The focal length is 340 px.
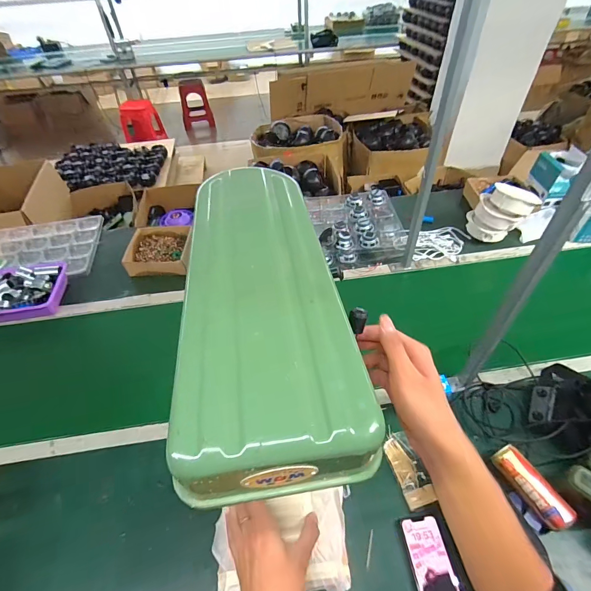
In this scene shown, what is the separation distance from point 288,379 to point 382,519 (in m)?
0.588

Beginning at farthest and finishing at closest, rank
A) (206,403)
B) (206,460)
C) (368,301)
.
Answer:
(368,301) → (206,403) → (206,460)

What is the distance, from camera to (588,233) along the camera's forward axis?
117.9cm

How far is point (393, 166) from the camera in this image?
2178 millimetres

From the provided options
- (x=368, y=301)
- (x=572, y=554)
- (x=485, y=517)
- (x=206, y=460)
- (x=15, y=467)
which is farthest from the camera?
(x=368, y=301)

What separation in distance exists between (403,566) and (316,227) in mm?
1011

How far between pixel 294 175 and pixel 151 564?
5.221 feet

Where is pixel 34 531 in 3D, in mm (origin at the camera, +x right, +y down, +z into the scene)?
(-525, 474, 682)

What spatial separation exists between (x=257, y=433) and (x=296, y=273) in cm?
14.8

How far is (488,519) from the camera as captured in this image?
0.948 ft

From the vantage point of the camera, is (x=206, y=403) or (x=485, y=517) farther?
(x=485, y=517)

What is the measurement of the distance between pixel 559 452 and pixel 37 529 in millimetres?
1085

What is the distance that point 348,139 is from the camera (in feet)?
8.114

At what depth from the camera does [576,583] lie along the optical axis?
590mm

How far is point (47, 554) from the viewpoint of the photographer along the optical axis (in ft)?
2.145

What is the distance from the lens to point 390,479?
0.684 meters

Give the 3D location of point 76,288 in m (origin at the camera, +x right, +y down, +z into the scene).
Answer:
(-0.702, -0.021, 1.089)

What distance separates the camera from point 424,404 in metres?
0.314

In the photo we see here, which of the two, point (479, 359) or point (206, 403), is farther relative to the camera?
point (479, 359)

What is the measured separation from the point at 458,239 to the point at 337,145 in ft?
3.670

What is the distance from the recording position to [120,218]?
2.025 meters

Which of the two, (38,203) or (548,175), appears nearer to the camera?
(548,175)

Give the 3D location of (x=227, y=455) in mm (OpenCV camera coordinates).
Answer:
(-40, 94, 199)
